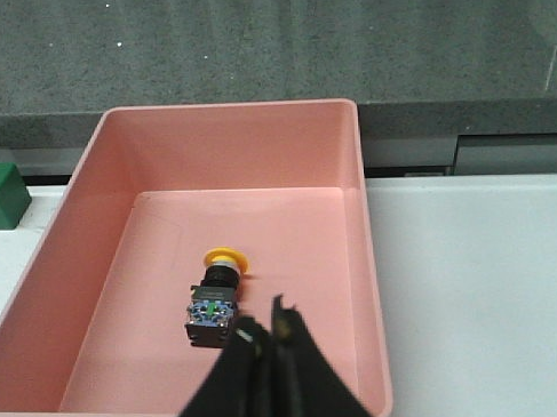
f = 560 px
<question>To center the pink bin at (87, 366) on the gripper's axis, what sideways and vertical motion is required?</question>
<answer>14.0 centimetres left and 20.6 centimetres down</answer>
<question>Please tell me the depth of the pink bin at (87, 366) as seen from the camera.</question>
<answer>44.7 centimetres</answer>
